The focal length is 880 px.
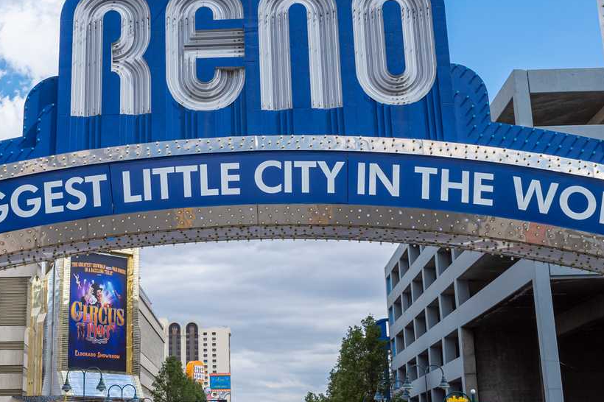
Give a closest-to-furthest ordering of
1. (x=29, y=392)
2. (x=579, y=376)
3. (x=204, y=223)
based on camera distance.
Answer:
(x=204, y=223) → (x=579, y=376) → (x=29, y=392)

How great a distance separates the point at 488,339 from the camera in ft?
192

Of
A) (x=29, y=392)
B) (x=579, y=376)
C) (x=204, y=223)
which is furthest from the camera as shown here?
(x=29, y=392)

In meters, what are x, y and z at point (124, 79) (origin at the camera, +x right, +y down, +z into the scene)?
(-2.61, -1.79, 12.74)

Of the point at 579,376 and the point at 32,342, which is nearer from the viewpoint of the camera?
the point at 579,376

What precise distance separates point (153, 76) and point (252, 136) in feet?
6.10

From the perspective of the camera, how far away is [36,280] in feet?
234

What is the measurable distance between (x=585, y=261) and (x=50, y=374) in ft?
234

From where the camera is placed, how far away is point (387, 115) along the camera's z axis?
12700 millimetres

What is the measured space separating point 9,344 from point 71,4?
61319 mm

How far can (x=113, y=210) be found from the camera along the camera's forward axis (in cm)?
1175

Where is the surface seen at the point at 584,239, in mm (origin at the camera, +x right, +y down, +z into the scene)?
(3728, 505, 11878)

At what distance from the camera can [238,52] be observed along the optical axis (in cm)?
1295

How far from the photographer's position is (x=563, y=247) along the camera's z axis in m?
11.9

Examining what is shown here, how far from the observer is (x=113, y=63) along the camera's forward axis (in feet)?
42.0

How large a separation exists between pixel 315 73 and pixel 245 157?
187 centimetres

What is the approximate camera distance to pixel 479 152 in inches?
474

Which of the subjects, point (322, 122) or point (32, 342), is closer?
point (322, 122)

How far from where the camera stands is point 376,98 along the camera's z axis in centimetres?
1279

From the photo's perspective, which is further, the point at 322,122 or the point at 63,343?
the point at 63,343

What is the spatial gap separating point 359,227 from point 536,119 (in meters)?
35.7

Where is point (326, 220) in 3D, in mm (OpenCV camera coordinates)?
(327, 259, 11879)

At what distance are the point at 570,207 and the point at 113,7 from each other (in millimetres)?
7075
